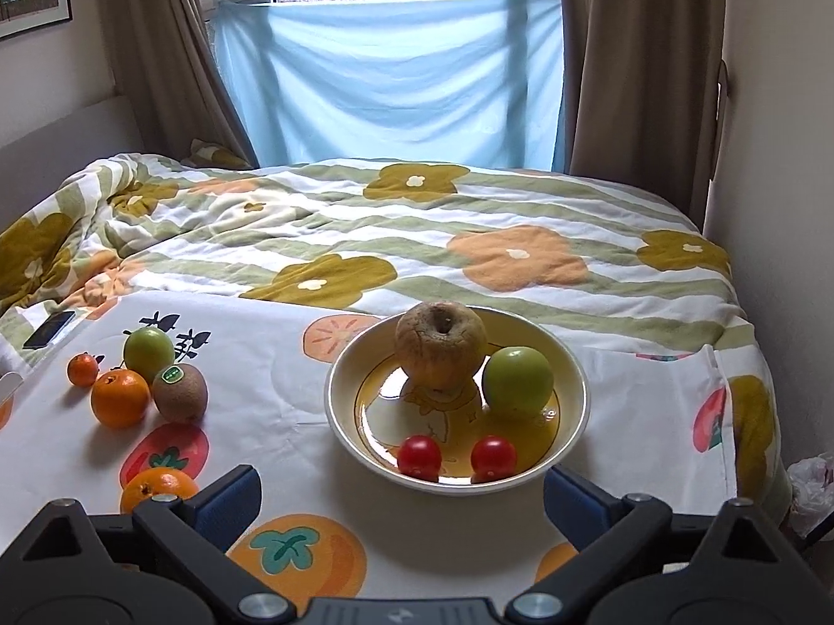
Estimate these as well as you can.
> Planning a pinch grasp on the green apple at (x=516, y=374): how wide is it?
It's about 0.052 m across.
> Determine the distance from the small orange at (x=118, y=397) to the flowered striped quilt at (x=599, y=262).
My estimate is 0.877 m.
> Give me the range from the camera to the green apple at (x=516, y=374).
Estimated at 0.327 m.
